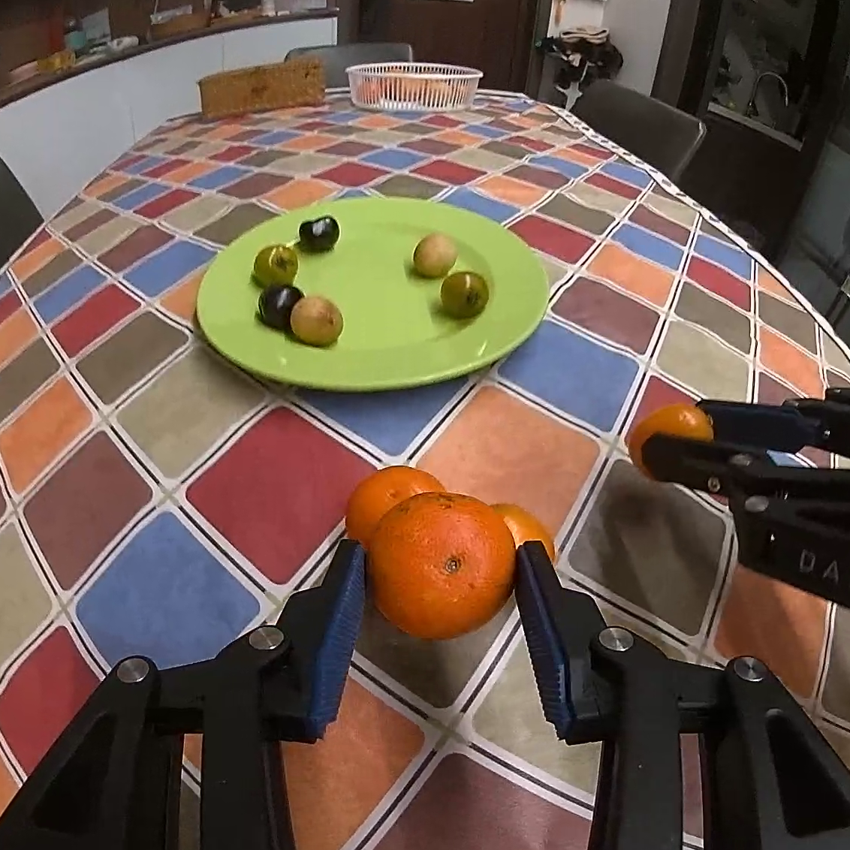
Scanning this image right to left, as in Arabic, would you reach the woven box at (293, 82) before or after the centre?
After

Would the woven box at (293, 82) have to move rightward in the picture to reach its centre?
Yes

